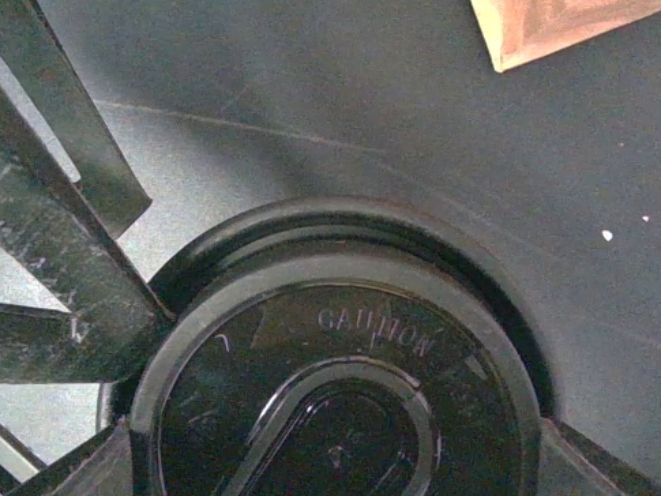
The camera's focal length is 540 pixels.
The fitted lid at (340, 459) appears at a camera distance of 3.5 in.
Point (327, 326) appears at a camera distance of 3.4 in.
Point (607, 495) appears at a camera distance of 2.6 in.
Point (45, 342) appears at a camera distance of 3.1 in.
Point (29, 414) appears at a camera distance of 7.9 in.
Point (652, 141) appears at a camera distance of 8.5 in.
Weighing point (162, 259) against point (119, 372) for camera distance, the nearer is point (119, 372).
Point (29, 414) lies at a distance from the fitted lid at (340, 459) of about 6.5 in.
